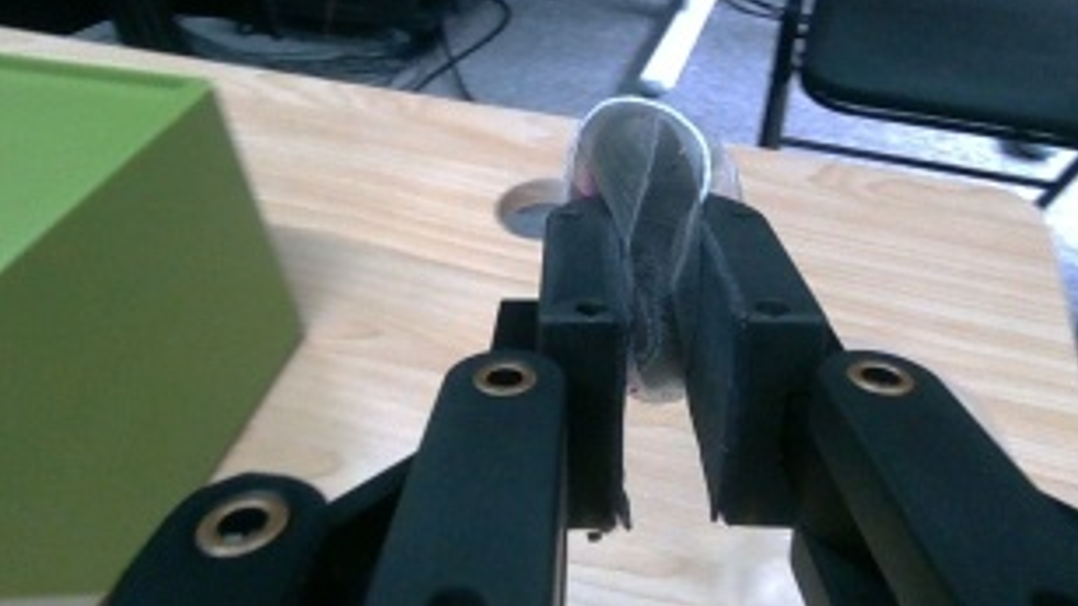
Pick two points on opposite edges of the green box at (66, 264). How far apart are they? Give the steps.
True span ≈ 17.6 cm
Opposite edges: (66, 64), (66, 593)
Apparent span = 593 − 64 = 529 px
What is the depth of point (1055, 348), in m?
0.32
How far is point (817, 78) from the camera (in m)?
0.84
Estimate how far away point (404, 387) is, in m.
0.32
